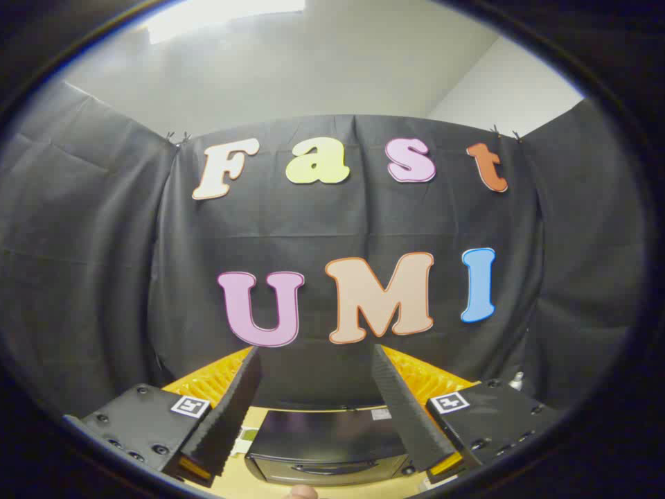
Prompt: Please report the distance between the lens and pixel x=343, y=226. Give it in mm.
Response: 718 mm or so.

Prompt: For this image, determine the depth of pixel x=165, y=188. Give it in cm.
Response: That's 74.2 cm.

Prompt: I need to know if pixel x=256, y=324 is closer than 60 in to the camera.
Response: yep

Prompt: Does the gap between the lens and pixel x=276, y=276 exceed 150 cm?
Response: nope

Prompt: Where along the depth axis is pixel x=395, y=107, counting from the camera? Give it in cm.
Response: That's 151.2 cm.

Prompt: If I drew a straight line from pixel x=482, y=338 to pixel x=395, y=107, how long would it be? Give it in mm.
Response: Straight line: 1953 mm.

